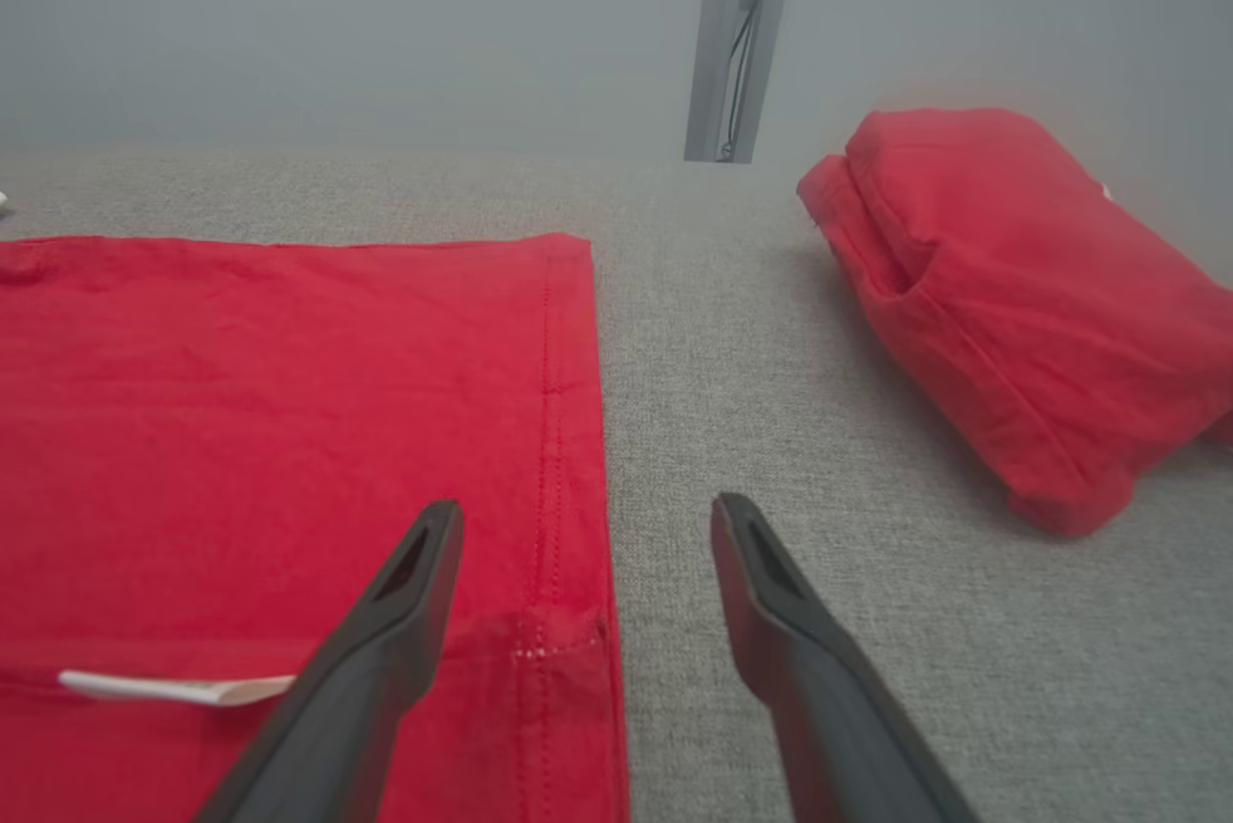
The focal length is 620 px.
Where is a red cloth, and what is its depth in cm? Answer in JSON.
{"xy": [1089, 357], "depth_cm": 14.6}
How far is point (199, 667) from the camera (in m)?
0.132
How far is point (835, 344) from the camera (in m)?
0.219
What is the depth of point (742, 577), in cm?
9.0
